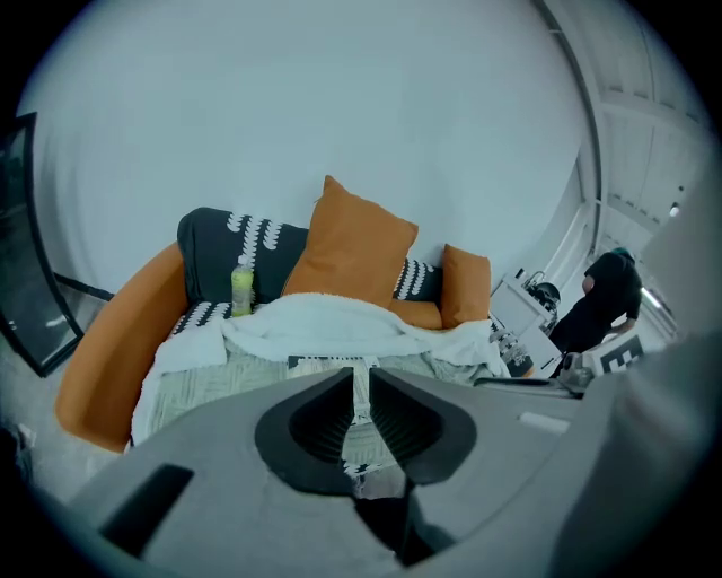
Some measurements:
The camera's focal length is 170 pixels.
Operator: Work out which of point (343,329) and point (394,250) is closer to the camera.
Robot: Looks like point (343,329).
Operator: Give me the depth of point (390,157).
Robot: Maybe 20.4 in.
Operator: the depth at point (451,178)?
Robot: Somewhere near 24.2 in.
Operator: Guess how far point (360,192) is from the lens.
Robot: 22.4 in.
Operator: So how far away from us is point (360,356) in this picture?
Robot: It's about 18.0 in away.
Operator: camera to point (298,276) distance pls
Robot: I'd say 18.6 in.
